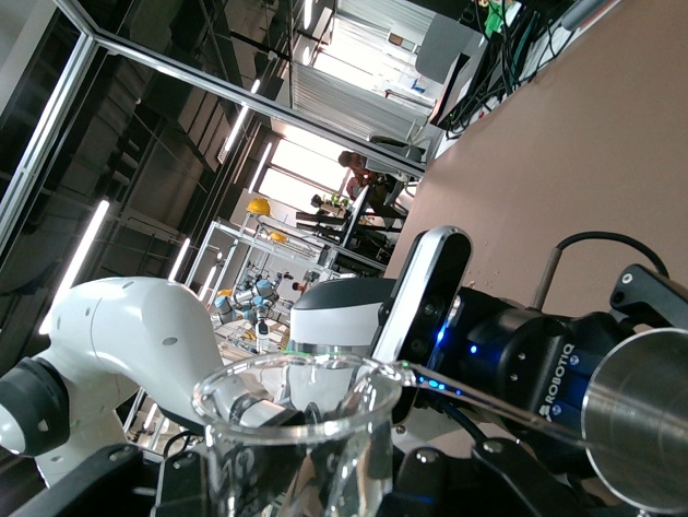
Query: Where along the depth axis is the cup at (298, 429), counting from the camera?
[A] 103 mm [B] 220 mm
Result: [A] 103 mm
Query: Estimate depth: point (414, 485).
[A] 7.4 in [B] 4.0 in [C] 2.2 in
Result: [B] 4.0 in
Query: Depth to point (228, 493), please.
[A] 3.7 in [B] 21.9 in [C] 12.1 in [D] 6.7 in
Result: [A] 3.7 in
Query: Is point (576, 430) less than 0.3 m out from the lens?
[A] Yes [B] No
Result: [A] Yes
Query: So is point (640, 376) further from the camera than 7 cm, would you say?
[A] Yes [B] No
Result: [A] Yes
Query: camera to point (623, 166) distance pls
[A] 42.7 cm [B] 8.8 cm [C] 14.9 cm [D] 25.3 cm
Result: [A] 42.7 cm
